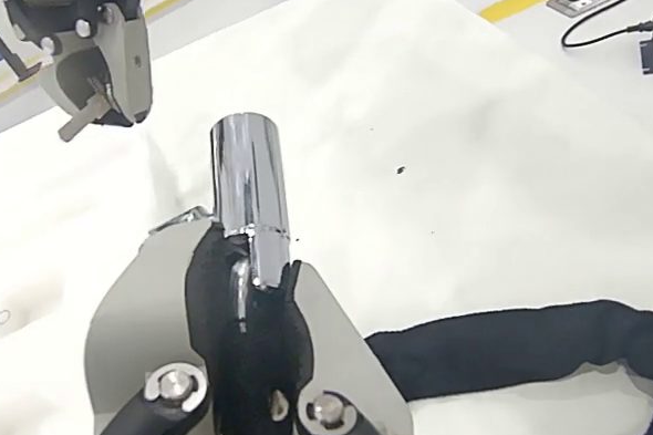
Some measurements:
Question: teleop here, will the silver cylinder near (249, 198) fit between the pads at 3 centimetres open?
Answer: yes

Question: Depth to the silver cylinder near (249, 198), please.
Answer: Roughly 12.4 centimetres.

